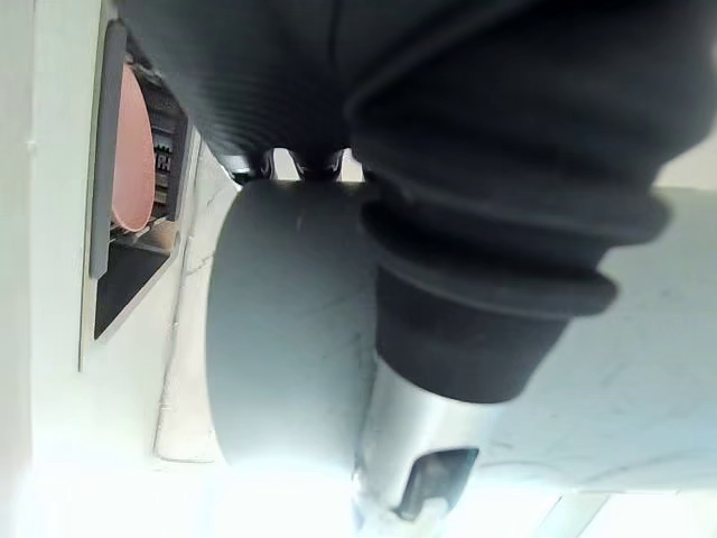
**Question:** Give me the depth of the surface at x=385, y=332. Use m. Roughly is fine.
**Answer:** Approx. 0.07 m

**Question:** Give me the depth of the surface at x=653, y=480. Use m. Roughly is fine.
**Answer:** Approx. 0.10 m

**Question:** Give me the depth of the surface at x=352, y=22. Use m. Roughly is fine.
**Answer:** Approx. 0.05 m

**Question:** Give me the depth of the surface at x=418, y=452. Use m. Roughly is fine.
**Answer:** Approx. 0.07 m

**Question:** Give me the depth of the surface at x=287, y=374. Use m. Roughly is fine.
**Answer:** Approx. 0.09 m

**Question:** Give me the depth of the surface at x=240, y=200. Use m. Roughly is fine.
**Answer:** Approx. 0.10 m

